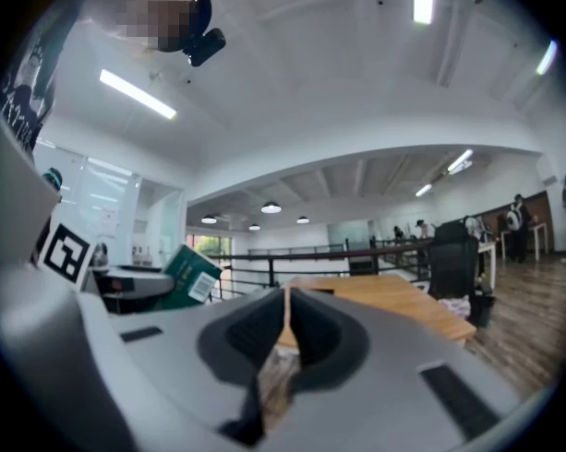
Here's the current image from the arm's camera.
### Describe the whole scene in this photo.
A wide fisheye view shows a large white room with ceiling lights, a dark railing and a wooden floor. Grey gripper parts with dark fingers fill the lower foreground, with a wooden table just beyond them. People, desks and a black chair can be seen further back on the right.

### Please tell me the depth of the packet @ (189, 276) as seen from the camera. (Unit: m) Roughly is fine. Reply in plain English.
Close to 0.2 metres.

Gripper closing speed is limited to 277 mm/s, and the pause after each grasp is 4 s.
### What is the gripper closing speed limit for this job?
277 mm/s

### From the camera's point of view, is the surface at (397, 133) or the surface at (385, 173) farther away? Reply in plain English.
the surface at (385, 173)

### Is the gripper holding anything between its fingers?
Nothing that can be clearly seen

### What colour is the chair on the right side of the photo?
Black

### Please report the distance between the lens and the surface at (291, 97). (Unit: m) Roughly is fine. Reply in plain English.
2.0 metres from the camera.

